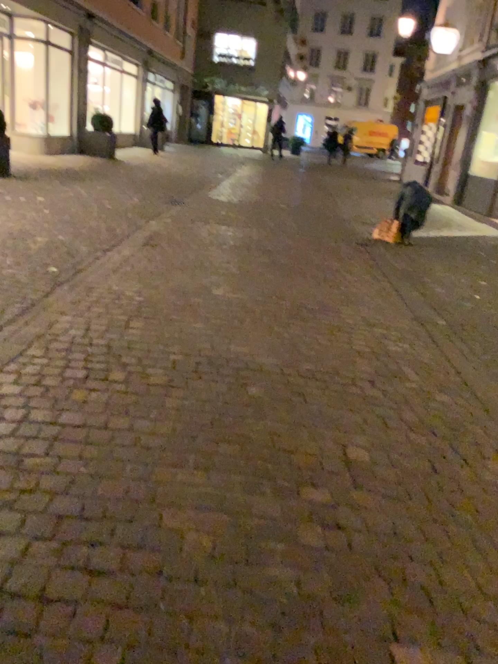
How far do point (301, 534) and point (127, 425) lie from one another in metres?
0.90

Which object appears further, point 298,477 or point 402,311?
point 402,311

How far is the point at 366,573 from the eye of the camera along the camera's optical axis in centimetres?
172

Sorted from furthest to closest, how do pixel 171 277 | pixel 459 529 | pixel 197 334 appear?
pixel 171 277 > pixel 197 334 > pixel 459 529

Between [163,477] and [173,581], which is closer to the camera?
[173,581]

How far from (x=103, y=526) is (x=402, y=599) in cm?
95

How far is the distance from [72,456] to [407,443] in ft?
4.85

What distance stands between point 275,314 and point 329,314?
1.59 feet

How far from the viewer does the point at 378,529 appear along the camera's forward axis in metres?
1.93

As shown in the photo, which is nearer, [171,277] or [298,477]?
[298,477]

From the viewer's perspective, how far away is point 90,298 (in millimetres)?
3930

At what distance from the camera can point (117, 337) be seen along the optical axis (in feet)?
10.8

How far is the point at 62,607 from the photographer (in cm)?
146

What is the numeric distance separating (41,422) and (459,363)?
270 cm

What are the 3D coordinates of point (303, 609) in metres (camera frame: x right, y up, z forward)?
(0.16, -0.81, 1.55)

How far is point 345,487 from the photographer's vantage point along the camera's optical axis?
6.98ft

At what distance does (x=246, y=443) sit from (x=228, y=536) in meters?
0.57

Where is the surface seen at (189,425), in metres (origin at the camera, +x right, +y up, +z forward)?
(-0.26, -0.44, 2.39)

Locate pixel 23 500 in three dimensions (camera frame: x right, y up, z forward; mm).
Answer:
(-763, -597, 1855)

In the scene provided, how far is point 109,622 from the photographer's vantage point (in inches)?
56.0

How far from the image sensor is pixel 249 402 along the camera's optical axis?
2.68 meters

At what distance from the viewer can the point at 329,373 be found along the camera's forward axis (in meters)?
3.15

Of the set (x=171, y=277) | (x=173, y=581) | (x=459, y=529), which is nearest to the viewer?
(x=173, y=581)
